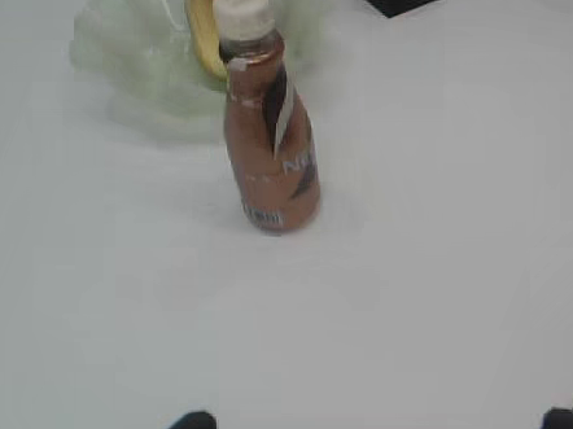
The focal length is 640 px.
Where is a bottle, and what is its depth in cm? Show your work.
Position in the image: (267, 127)
Edges: (225, 119), (303, 107)
Apparent size = sqrt((303 - 225)^2 + (119 - 107)^2) = 79 px
True size: about 5.0 cm
Depth = focal length * true size / apparent size = 640 * 5.0 / 79 = 40.5 cm
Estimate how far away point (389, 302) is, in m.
0.435
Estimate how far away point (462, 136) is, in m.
0.540
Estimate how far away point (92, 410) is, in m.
0.388
